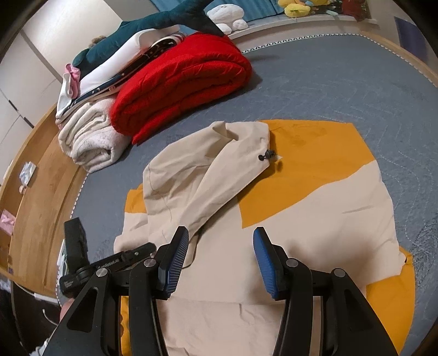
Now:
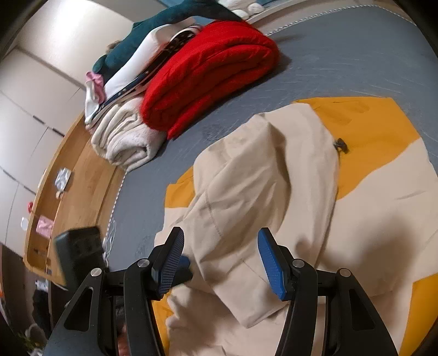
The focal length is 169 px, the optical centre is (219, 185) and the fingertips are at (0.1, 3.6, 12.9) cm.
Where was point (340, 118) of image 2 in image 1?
[297, 140]
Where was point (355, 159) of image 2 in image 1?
[306, 177]
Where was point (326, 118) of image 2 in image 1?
[284, 138]
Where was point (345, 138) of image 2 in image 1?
[298, 157]
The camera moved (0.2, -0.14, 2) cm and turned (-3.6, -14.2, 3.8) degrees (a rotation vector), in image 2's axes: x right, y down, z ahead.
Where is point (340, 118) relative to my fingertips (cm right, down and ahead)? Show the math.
Same point in image 1: (297, 140)
Lens distortion: too large to triangulate
Estimated depth ≈ 20.2 cm
Right of the camera ≈ 19.4 cm
Down from the camera ≈ -10.6 cm
Offset = (right, down, depth) - fingertips = (19.4, -10.6, 20.2) - (0.1, 3.6, 12.9) = (19.3, -14.2, 7.3) cm
If I closed now, would that point be between the fingertips? no
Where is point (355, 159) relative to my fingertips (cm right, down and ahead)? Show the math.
Same point in image 1: (306, 177)
Lens distortion: too large to triangulate
Estimated depth ≈ 16.2 cm
Right of the camera ≈ 17.5 cm
Down from the camera ≈ -3.3 cm
Offset = (right, down, depth) - fingertips = (17.5, -3.3, 16.2) - (0.1, 3.6, 12.9) = (17.4, -6.9, 3.3) cm
If I closed now, would that point be between the fingertips? no
